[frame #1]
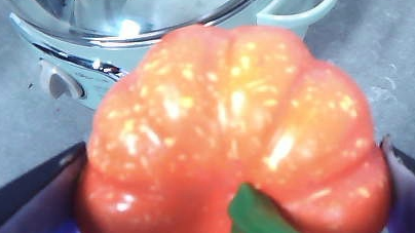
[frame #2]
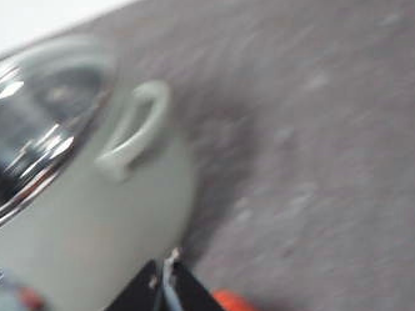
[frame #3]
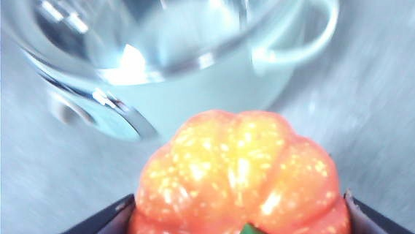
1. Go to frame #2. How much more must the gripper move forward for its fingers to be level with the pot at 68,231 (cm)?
19.9
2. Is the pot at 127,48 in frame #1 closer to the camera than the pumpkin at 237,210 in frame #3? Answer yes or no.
no
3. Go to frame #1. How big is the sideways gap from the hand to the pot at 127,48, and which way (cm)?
left 6.6
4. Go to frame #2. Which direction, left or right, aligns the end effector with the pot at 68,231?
left
